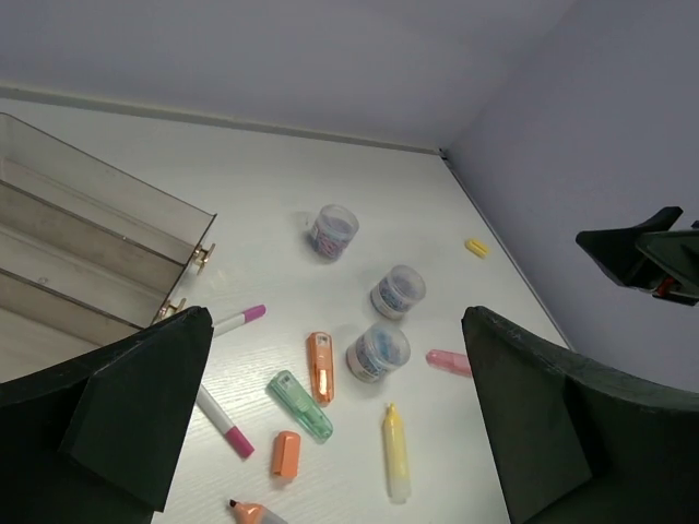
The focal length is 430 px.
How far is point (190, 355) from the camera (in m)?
0.134
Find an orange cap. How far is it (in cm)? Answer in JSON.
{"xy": [287, 444], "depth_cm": 41.2}
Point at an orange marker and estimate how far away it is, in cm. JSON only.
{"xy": [319, 341], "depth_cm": 50.3}
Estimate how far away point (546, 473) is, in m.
0.088
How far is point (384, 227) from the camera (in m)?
0.720
